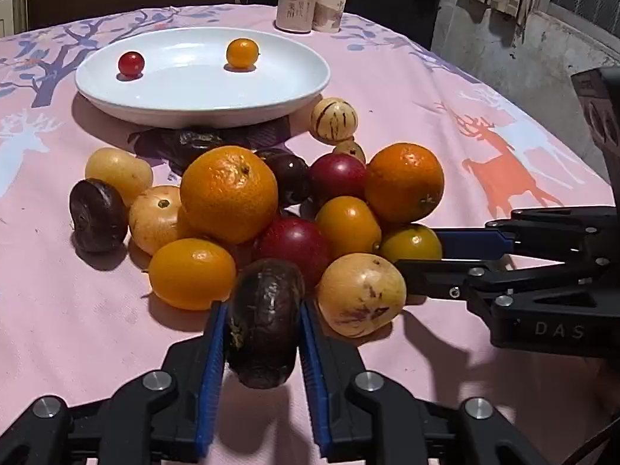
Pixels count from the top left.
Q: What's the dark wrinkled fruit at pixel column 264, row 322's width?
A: 21 mm
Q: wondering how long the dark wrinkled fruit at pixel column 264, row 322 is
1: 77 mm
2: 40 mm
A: 2
